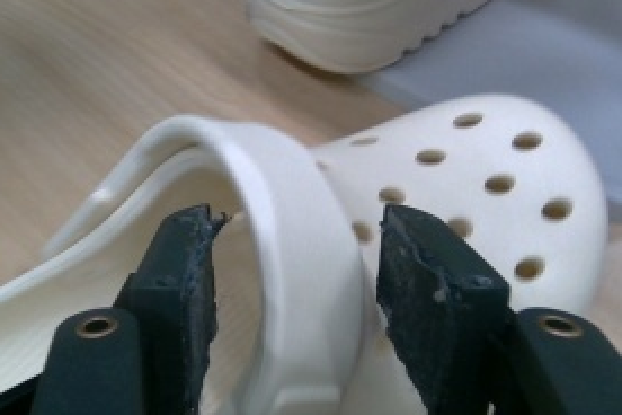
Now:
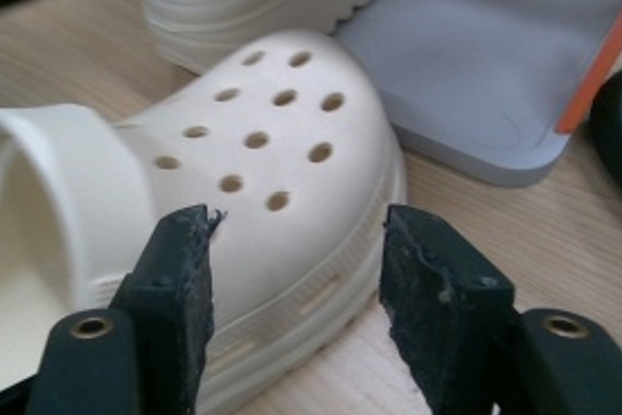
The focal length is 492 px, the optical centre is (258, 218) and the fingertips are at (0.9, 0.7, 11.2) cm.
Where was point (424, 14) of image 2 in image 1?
[529, 32]
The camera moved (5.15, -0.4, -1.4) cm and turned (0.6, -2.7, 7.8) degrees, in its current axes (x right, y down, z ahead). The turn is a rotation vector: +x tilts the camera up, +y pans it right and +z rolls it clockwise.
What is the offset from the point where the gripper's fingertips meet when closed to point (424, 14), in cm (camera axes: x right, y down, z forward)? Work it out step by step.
In image 1: (529, 32)
Lens distortion: small
With the camera's turn undone = (529, 32) rotated by (-0.6, 2.7, -7.8) degrees = (530, -4)
Disparity in x = 530 - 424 = 106 px
Pixels from centre = 530 - 258 = 272 px
Depth = (focal length * move right - pixels from centre * move ahead) / disparity = (492 * 5.15 - 272 * (-1.4)) / 106 = (2533.8 - (-380.8)) / 106 = 2914.6 / 106 = 27.5 cm
Right of the camera ~ 9.4 cm
Down from the camera ~ -11.5 cm
Offset = (right, down, depth) - fingertips = (9.4, -11.5, 27.5) - (0.9, 0.7, 11.2) = (8.5, -12.2, 16.3) cm
Between the fingers? no
